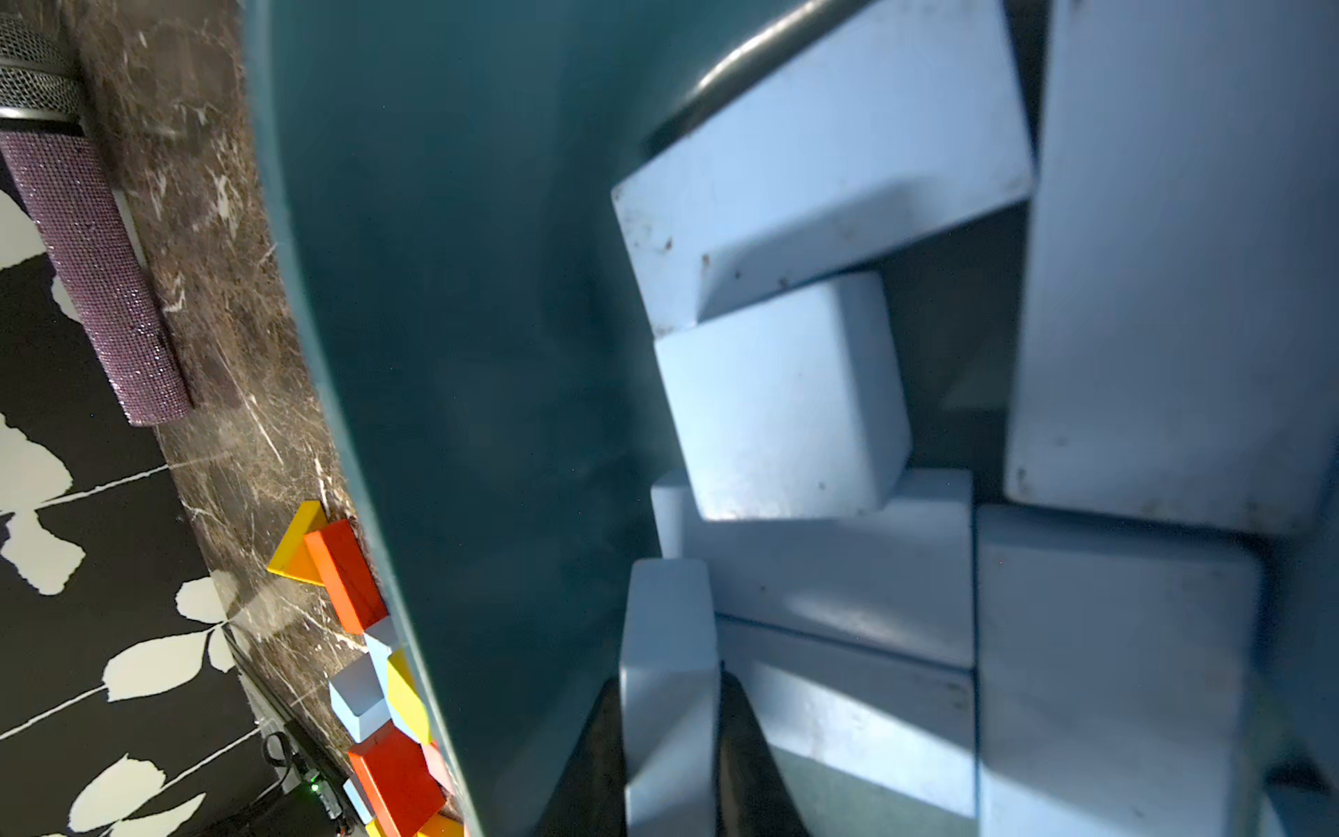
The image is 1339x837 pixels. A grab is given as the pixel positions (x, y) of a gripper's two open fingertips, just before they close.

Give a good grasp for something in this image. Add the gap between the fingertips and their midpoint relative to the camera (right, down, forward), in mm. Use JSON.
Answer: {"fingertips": [[658, 418], [972, 365]], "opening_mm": 53, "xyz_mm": [20, -5, 78]}

